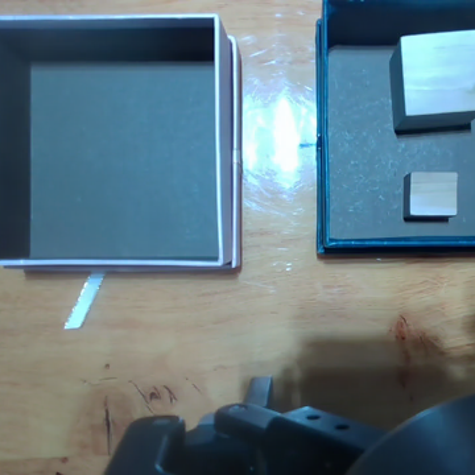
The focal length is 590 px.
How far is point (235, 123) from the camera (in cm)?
39.2
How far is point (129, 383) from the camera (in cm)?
42.6
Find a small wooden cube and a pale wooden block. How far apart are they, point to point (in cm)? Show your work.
Small wooden cube: at (428, 186), depth ≈ 38.7 cm
Pale wooden block: at (437, 65), depth ≈ 36.7 cm
Gap in the image plane ≈ 7.3 cm
Depth gap = 38.7 - 36.7 = 2.0 cm
Distance = √(gap in the image plane² + depth gap²) = √(7.3² + 2.0²) = 7.6 cm
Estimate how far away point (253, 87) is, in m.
0.423
